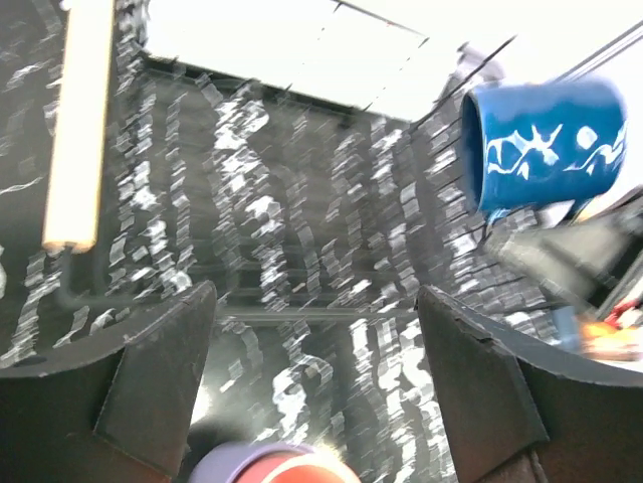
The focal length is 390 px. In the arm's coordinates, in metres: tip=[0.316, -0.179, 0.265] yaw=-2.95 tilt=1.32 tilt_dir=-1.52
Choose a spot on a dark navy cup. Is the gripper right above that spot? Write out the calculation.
Dark navy cup: at (539, 146)
Spot straight below the gripper: (181, 363)
Gap right in the picture ≈ 0.138 m
Gap up in the picture ≈ 0.109 m
Picture right, in the arm's axes = (cos(yaw), sin(yaw)) = (cos(-2.95), sin(-2.95)) = (-0.982, -0.190)
Picture up, in the arm's axes = (-sin(yaw), cos(yaw)) = (0.190, -0.982)
Move = gap right × picture right + gap up × picture up = 0.138 × (-0.982, -0.190) + 0.109 × (0.190, -0.982) = (-0.115, -0.133) m
New position = tip + move = (0.316, -0.179) + (-0.115, -0.133) = (0.201, -0.312) m
Length of the move = √((-0.115)² + (-0.133)²) = 0.176 m
Lined up (within 0.02 m)? 0.176 ≥ 0.02, so no
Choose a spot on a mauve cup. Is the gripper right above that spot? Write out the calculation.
Mauve cup: at (284, 467)
Spot straight below the gripper: (181, 363)
Gap right in the picture ≈ 0.031 m
Gap up in the picture ≈ -0.067 m
Picture right, in the arm's axes = (cos(yaw), sin(yaw)) = (cos(-2.95), sin(-2.95)) = (-0.982, -0.190)
Picture up, in the arm's axes = (-sin(yaw), cos(yaw)) = (0.190, -0.982)
Move = gap right × picture right + gap up × picture up = 0.031 × (-0.982, -0.190) + (-0.067) × (0.190, -0.982) = (-0.043, 0.060) m
New position = tip + move = (0.316, -0.179) + (-0.043, 0.060) = (0.273, -0.119) m
Length of the move = √((-0.043)² + 0.060²) = 0.074 m
Lined up (within 0.02 m)? 0.074 ≥ 0.02, so no
